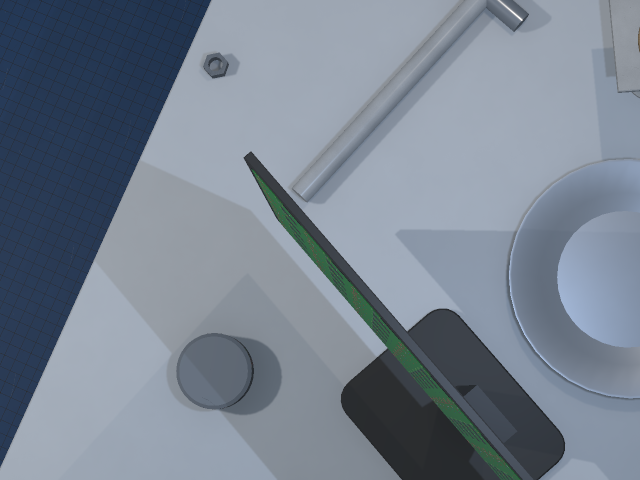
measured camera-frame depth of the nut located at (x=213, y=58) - 1.5m
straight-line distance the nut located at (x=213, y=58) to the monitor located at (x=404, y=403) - 0.5m
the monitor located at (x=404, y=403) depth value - 1.4m
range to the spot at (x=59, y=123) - 2.2m
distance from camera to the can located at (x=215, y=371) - 1.4m
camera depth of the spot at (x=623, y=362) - 1.4m
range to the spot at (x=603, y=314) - 1.4m
